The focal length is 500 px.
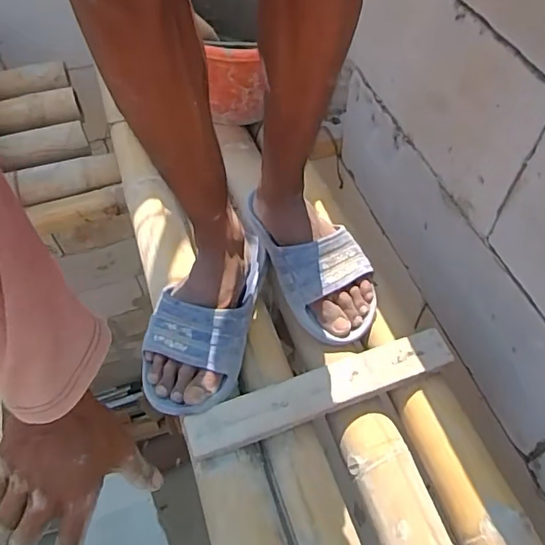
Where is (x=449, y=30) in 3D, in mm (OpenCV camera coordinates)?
(191, -262, 545)

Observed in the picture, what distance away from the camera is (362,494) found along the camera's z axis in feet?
1.74

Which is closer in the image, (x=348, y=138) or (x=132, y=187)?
(x=132, y=187)

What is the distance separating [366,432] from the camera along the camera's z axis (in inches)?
21.49

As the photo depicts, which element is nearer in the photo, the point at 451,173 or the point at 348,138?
the point at 451,173

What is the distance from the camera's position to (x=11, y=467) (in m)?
0.40

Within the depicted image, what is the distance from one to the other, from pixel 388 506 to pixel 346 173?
60.4cm

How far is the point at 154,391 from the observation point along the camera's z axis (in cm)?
56.4

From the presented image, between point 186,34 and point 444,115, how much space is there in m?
0.34

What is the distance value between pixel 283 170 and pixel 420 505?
0.39 m

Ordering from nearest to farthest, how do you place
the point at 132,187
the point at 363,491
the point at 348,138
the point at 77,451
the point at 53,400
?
the point at 53,400
the point at 77,451
the point at 363,491
the point at 132,187
the point at 348,138

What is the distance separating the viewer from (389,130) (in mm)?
736

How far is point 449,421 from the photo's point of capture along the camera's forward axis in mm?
547

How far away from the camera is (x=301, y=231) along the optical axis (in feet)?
2.07

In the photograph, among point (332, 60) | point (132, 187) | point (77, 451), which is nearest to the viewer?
point (77, 451)

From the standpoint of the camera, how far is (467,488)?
1.663ft

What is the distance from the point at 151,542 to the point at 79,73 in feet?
2.93

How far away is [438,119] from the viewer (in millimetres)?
611

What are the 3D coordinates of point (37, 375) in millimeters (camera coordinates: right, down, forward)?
(-153, 67, 328)

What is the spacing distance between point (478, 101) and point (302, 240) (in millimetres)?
248

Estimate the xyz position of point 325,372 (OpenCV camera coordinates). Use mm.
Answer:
(59, 112, 562)

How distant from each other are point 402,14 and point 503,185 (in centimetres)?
26.4
